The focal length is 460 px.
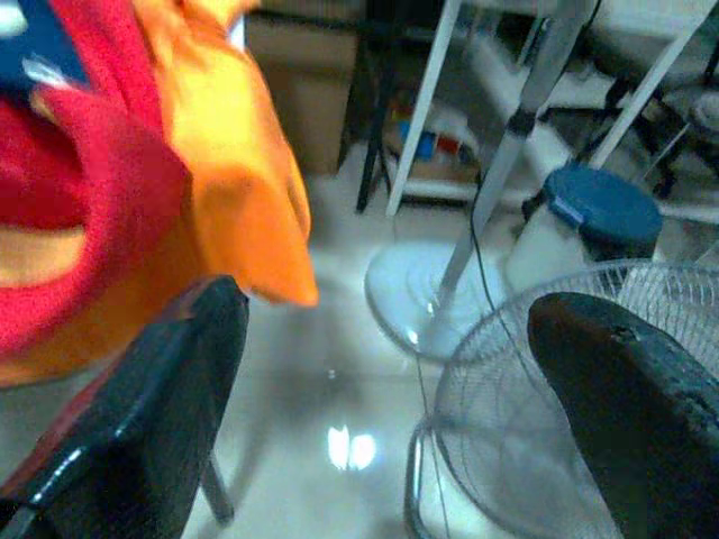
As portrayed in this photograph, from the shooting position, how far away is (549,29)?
0.683m

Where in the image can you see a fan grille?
(506, 414)

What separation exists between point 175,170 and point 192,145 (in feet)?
0.048

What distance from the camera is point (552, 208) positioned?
1.017 m

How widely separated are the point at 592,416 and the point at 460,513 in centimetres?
87.6

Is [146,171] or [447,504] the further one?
[447,504]

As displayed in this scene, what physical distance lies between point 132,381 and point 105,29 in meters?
0.172

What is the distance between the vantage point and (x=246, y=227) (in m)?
0.193

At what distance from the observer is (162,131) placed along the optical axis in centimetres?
17.3

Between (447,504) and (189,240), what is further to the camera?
(447,504)

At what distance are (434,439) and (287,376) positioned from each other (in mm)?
328

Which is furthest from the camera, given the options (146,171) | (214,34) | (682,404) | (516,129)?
(516,129)

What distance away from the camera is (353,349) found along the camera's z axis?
1.029 metres

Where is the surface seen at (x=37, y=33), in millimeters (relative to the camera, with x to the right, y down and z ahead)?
(-122, -88, 173)

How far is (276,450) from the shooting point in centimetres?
84.8

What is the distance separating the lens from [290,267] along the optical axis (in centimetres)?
19.7

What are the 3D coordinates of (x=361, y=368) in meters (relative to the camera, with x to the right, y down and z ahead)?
(0.006, 0.233, 0.998)

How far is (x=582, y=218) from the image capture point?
3.188ft
